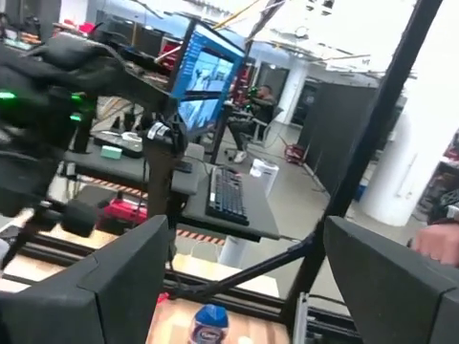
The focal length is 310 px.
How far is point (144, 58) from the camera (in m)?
1.037
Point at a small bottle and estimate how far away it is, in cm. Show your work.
Location: (209, 324)
Opposite edges: (192, 322), (227, 328)
Apparent size = √((227 - 192)² + (328 - 322)²) = 36 px
True size ≈ 7.0 cm
Distance from the camera = focal length · true size / apparent size = 310 · 7.0 / 36 = 60.3 cm
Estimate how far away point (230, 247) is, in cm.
194.5
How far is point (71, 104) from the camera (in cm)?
34.7
